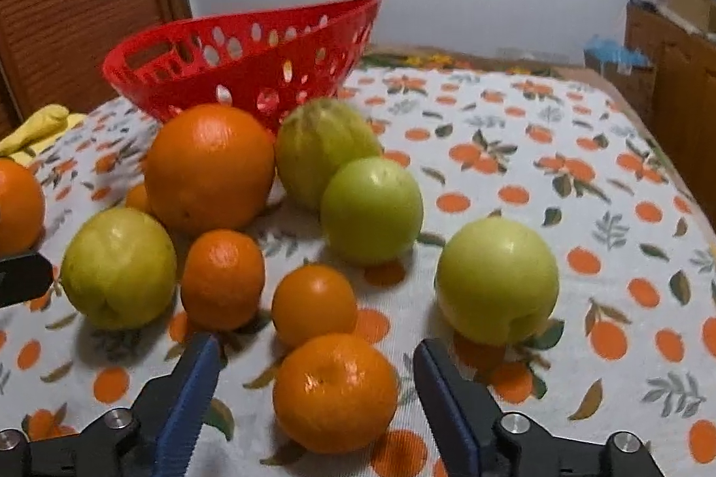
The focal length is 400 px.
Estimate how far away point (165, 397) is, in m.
0.085
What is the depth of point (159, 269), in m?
0.179
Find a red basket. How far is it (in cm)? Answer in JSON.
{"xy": [266, 61], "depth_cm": 22.2}
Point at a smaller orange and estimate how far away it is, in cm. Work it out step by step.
Position in the image: (222, 279)
Edges: (183, 271), (262, 289)
Apparent size = √((262 - 183)² + (289 - 271)²) = 81 px
Actual size ≈ 3.6 cm
Depth = focal length · actual size / apparent size = 400 · 3.6 / 81 = 17.8 cm
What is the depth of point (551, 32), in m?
1.693
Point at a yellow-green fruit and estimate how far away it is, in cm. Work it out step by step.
Position in the image: (324, 135)
Edges: (281, 182), (358, 113)
Apparent size = √((358 - 281)² + (182 - 113)²) = 103 px
Actual size ≈ 5.7 cm
Depth = focal length · actual size / apparent size = 400 · 5.7 / 103 = 22.1 cm
